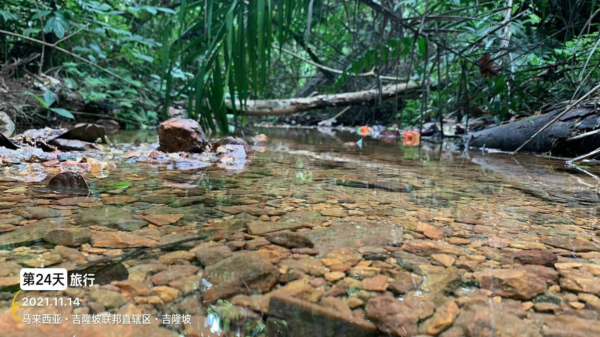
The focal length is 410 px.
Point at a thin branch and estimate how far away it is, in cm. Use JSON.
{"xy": [338, 70], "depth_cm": 352.1}
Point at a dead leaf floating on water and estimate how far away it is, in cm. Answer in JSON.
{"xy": [66, 185], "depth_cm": 87.0}
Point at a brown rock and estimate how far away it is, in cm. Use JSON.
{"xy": [489, 323], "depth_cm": 44.2}
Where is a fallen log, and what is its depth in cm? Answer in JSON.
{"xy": [322, 100], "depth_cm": 379.4}
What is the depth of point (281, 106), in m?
3.633
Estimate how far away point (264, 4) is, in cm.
128.6
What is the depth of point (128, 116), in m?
3.604
